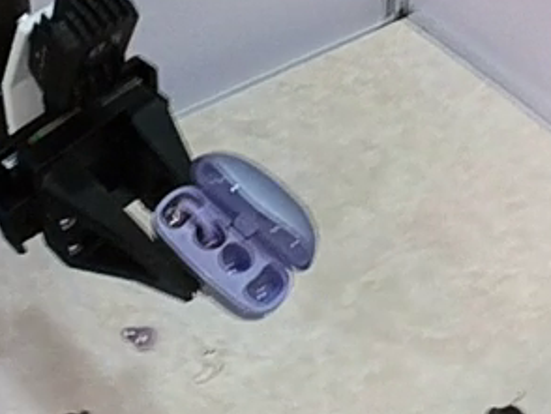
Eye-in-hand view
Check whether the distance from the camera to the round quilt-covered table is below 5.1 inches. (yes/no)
no round quilt-covered table in this image

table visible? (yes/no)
yes

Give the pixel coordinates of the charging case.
x=237, y=235

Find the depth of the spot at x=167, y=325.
23.2 inches

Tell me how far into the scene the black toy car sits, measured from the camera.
black toy car not visible

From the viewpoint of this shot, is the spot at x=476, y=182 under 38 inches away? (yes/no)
yes

